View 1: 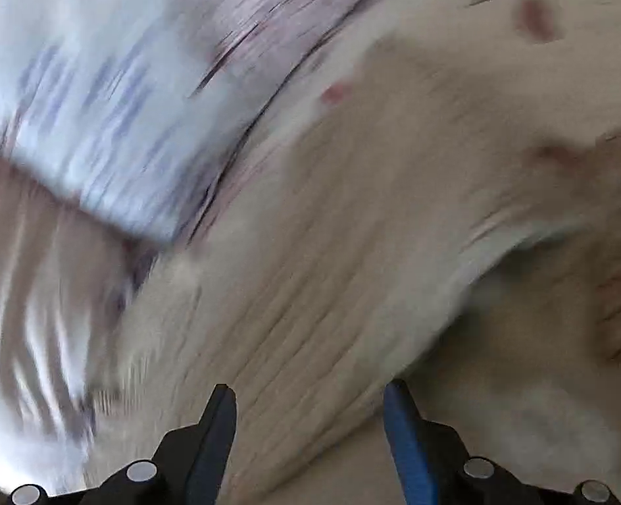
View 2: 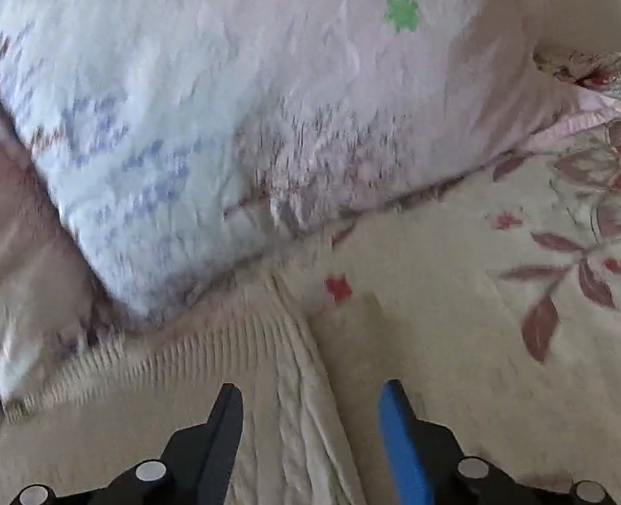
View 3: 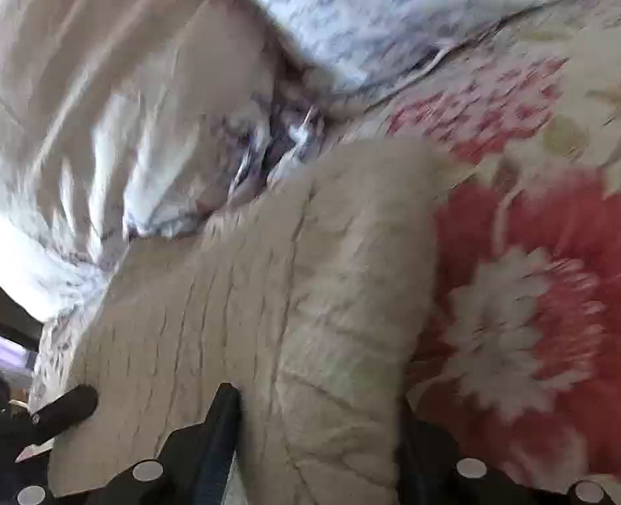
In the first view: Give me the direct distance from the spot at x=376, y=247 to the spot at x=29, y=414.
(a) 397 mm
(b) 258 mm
(a) 397 mm
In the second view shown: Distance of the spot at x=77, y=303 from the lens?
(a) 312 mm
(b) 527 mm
(a) 312 mm
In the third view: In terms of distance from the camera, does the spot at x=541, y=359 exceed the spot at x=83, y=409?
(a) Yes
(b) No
(b) No
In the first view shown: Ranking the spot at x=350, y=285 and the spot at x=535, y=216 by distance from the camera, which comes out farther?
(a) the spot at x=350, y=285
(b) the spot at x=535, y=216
(a) the spot at x=350, y=285
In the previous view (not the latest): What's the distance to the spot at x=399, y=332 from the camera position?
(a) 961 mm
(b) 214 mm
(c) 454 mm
(b) 214 mm
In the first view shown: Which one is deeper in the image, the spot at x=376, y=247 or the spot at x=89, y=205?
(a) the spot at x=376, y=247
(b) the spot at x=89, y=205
(b) the spot at x=89, y=205
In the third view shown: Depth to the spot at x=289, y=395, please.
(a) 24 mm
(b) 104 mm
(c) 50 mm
(b) 104 mm
